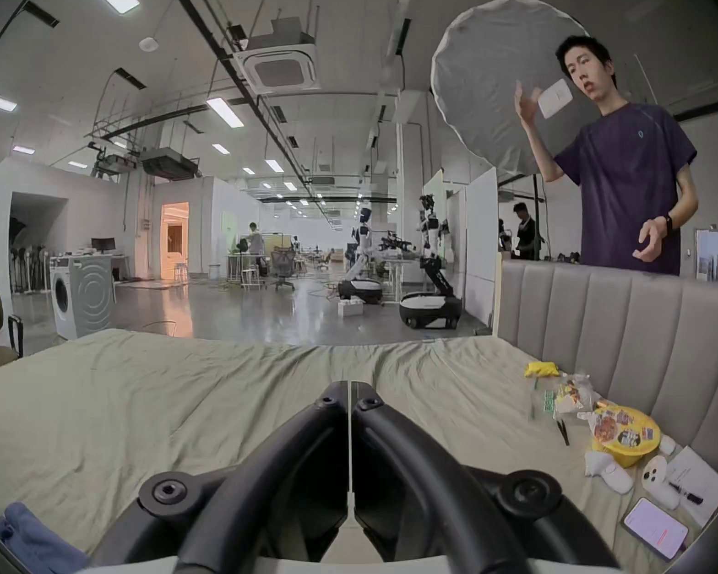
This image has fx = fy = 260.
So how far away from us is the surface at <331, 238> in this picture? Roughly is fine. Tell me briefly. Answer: Maybe 7.1 m.
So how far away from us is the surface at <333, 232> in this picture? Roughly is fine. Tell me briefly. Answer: Maybe 7.1 m.
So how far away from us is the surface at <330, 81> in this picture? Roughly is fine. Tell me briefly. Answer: Maybe 4.9 m.
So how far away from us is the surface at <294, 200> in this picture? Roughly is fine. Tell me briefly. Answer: Maybe 7.4 m.
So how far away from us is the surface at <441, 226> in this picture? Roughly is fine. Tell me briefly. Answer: Maybe 2.7 m.
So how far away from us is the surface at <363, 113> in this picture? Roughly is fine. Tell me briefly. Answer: Maybe 6.1 m.
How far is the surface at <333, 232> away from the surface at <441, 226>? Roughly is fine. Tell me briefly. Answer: Just about 4.7 m.
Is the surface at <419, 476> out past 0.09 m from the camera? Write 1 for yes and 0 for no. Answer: 0
